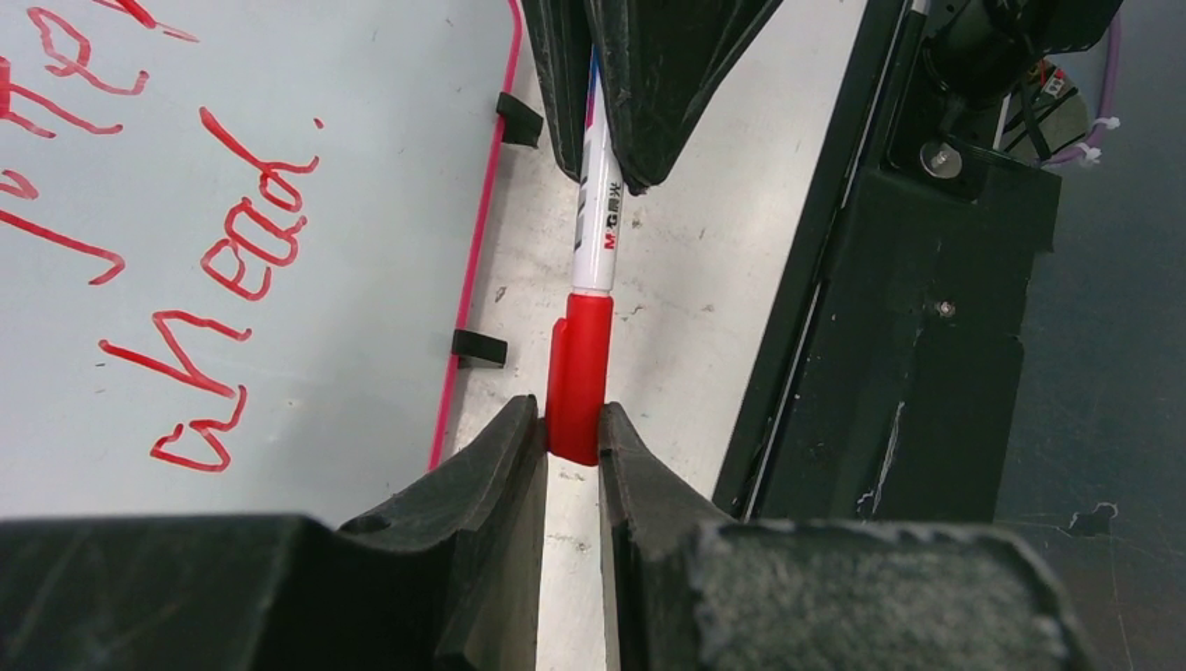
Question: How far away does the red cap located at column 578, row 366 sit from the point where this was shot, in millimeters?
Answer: Roughly 135 mm.

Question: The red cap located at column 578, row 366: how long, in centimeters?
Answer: Roughly 3.7 cm.

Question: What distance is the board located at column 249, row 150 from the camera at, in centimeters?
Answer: Roughly 23.5 cm.

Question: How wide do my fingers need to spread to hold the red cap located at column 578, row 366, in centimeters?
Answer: Roughly 1.2 cm.

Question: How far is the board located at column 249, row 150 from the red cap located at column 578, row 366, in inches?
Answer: Roughly 7.2 in.

